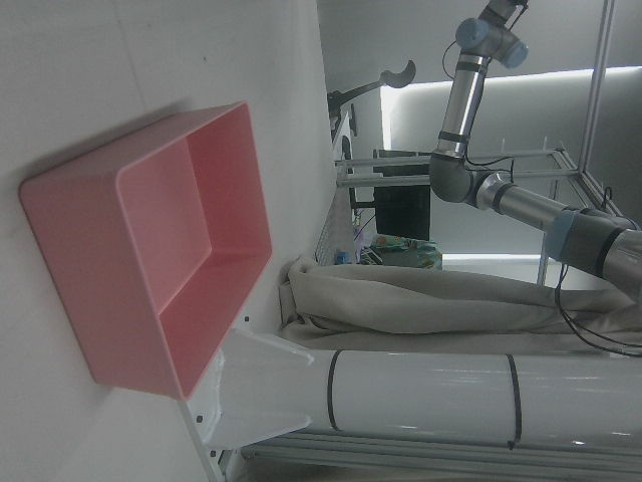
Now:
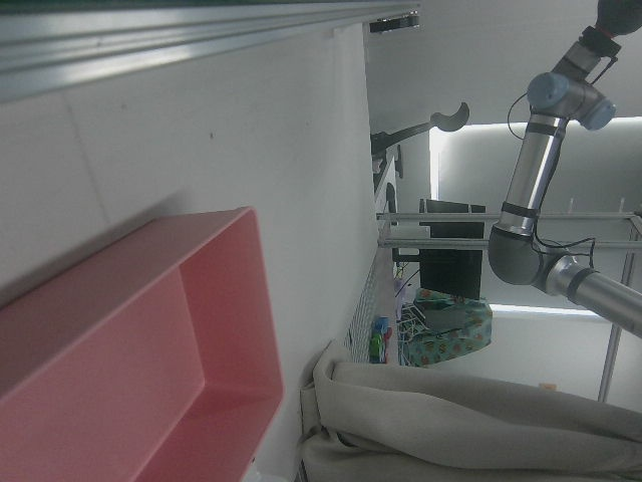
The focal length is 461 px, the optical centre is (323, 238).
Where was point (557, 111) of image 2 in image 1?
[480, 51]
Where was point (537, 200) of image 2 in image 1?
[467, 127]
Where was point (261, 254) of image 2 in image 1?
[253, 139]
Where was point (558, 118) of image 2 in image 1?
[481, 57]
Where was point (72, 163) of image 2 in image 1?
[123, 61]
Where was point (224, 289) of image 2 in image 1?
[225, 170]
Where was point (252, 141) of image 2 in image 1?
[232, 68]
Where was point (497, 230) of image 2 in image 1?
[435, 155]
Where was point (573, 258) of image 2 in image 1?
[497, 175]
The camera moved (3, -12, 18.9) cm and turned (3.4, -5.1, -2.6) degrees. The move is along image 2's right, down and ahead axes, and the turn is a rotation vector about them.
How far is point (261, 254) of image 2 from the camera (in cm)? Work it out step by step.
Same point in image 1: (253, 139)
Lens distortion: small
Corrected for the turn = (253, 139) rotated by (-3.4, 5.1, 2.6) degrees = (299, 166)
Parallax in y = 166 - 254 = -88 px
Pixels from centre = 166 - 238 = -72 px
Depth = (focal length × move down - pixels from centre × move ahead) / parallax = (461 × (-12) - (-72) × 18.9) / (-88) = (-5532 - (-1360.8)) / (-88) = -4171.2 / (-88) = 47.4 cm
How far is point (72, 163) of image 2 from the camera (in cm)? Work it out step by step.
Same point in image 1: (123, 61)
Lens distortion: small
Corrected for the turn = (123, 61) rotated by (-3.4, 5.1, 2.6) degrees = (181, 89)
Parallax in x = 181 - 72 = 109 px
Pixels from centre = 181 - 323 = -142 px
Depth = (focal length × move right - pixels from centre × move ahead) / parallax = (461 × 3 - (-142) × 18.9) / 109 = (1383 - (-2683.8)) / 109 = 4066.8 / 109 = 37.3 cm
